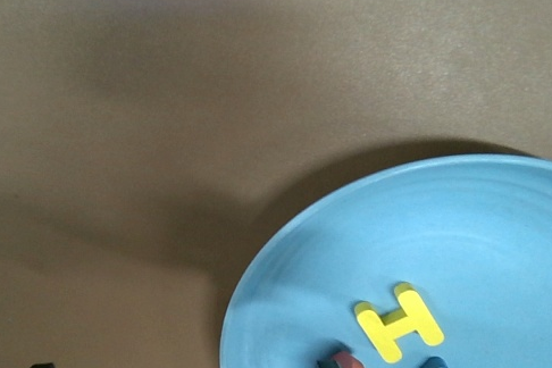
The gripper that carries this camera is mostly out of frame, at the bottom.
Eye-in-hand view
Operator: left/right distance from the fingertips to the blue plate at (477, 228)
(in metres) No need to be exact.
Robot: 0.12 m to the right
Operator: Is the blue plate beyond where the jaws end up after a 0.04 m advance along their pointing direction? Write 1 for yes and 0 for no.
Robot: 0
